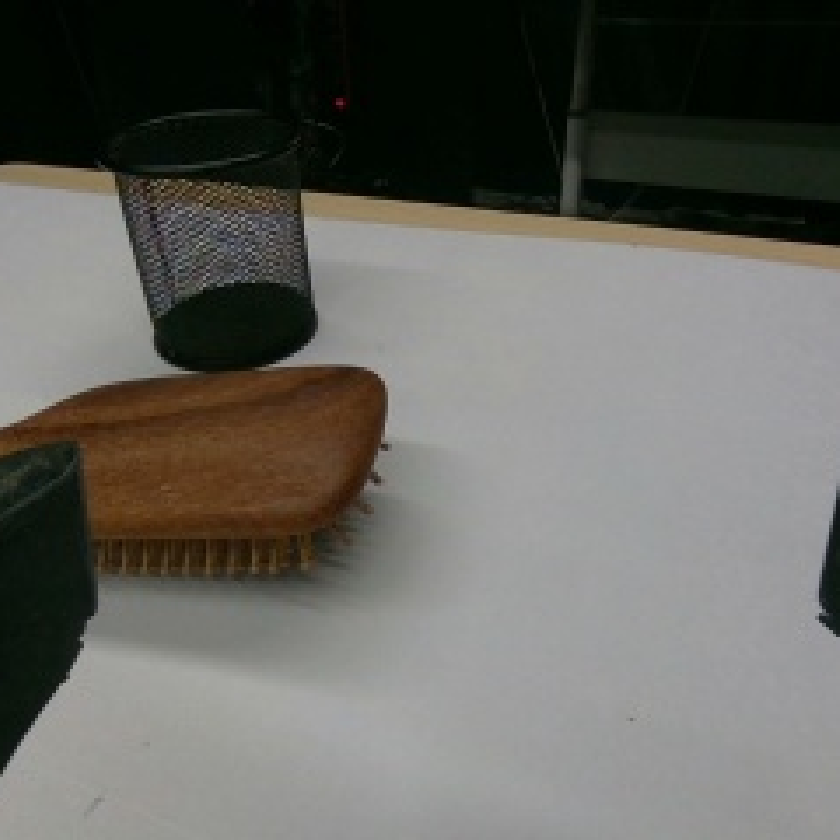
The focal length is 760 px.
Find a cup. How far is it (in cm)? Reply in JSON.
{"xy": [190, 197], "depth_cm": 30.8}
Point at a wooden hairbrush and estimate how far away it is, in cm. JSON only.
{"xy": [232, 456], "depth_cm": 22.5}
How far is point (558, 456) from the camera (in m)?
0.294
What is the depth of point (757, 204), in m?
1.914
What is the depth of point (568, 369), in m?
0.344
